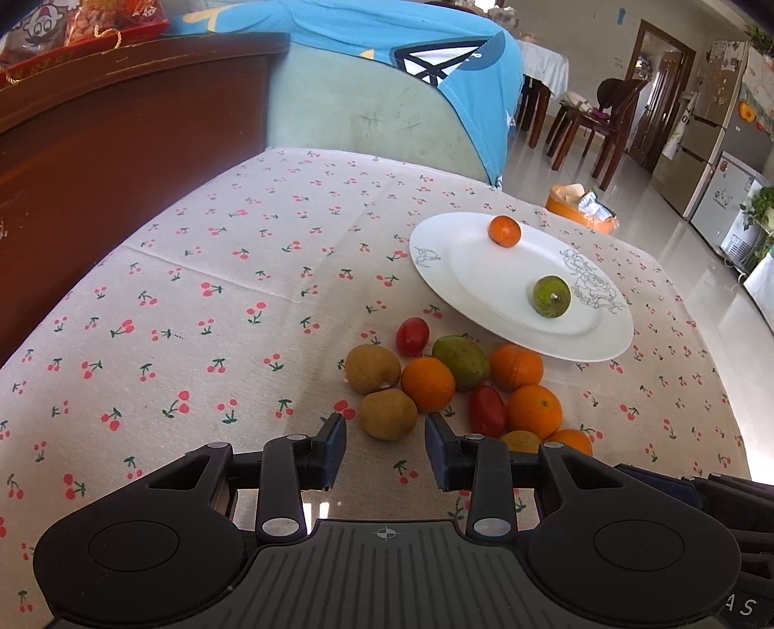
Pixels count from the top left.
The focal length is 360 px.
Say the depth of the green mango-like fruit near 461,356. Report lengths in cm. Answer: 20.0
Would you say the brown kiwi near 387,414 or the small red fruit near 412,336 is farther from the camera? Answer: small red fruit
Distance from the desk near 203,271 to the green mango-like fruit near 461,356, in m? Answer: 0.191
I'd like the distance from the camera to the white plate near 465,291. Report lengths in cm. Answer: 26.0
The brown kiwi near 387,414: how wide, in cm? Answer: 2.9
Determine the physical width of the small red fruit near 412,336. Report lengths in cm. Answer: 2.0
